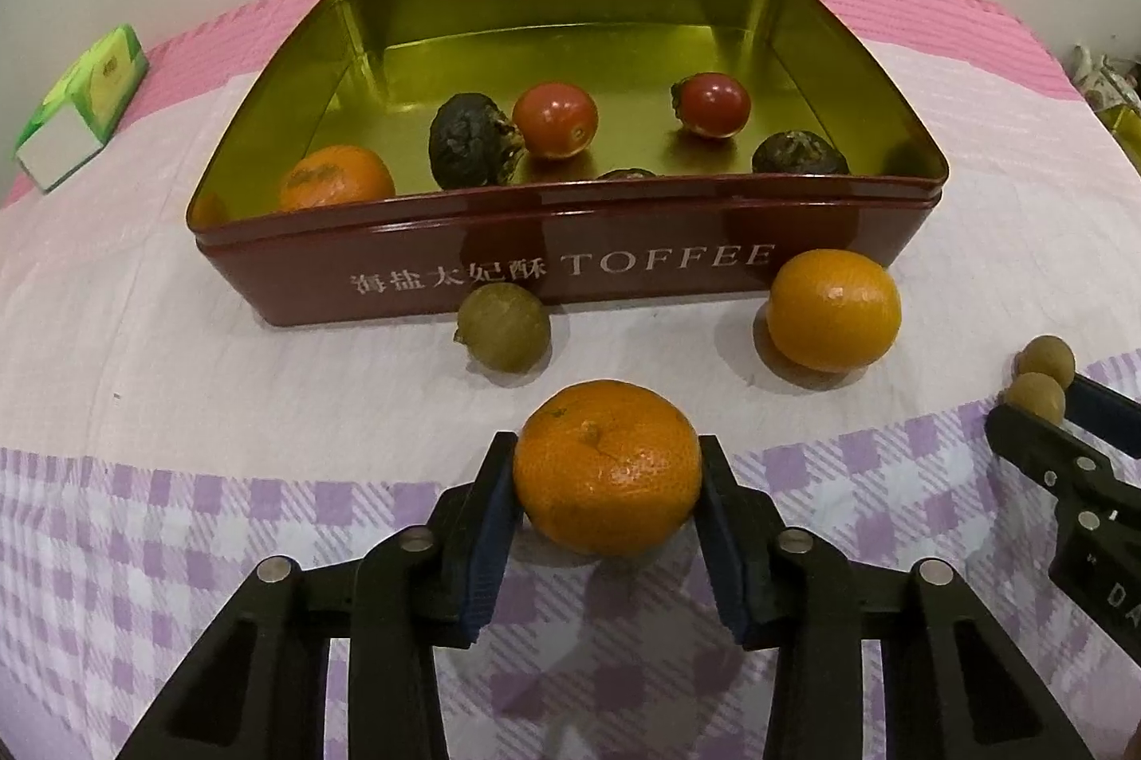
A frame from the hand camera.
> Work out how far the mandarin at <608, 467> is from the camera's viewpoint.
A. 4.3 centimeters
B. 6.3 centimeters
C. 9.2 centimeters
C
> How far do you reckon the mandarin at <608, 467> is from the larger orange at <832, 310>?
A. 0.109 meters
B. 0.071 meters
B
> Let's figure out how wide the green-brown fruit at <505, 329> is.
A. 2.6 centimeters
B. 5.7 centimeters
A
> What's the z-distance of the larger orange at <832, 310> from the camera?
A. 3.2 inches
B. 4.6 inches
B
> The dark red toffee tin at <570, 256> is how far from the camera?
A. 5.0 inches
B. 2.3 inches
A
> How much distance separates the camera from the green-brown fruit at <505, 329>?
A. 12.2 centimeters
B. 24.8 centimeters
A
